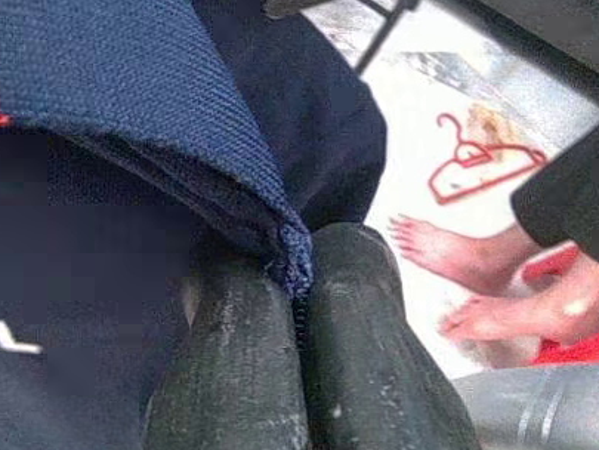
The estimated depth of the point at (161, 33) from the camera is 70 mm.
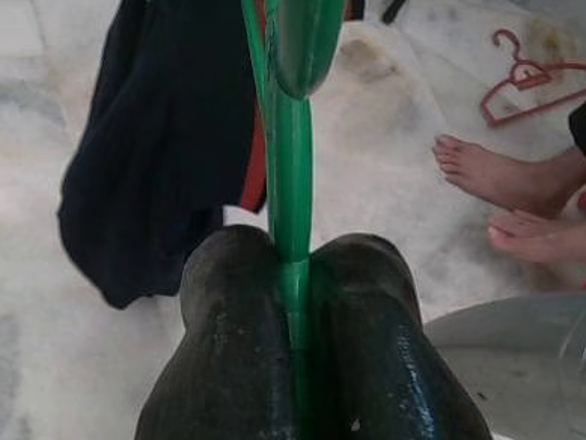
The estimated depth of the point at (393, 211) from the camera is 979 mm.
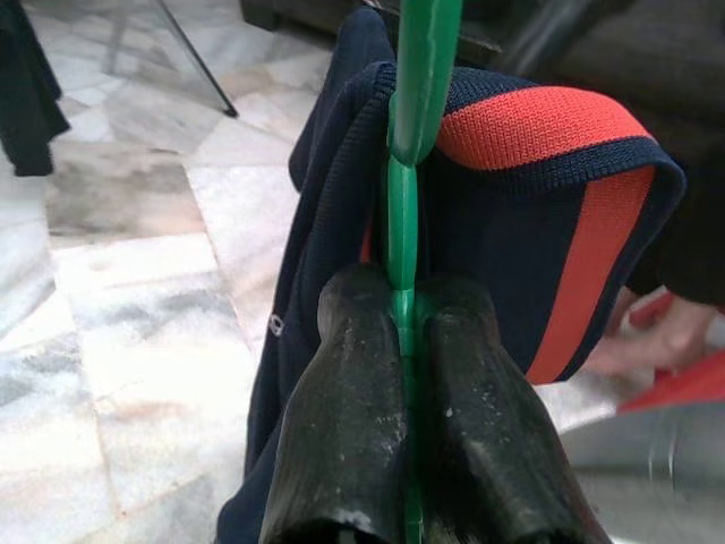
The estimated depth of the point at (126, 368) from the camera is 785 mm.
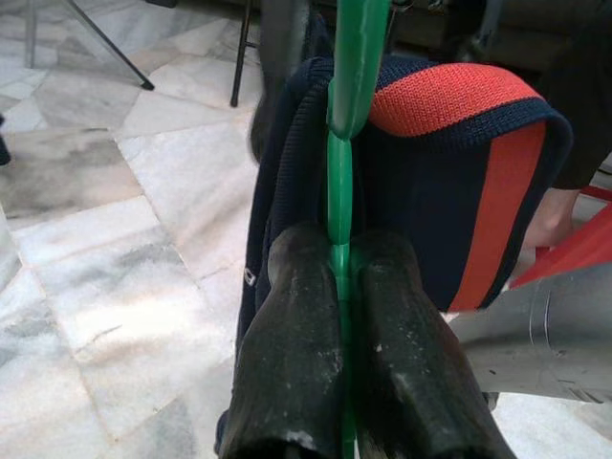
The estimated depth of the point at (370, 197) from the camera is 108 mm.
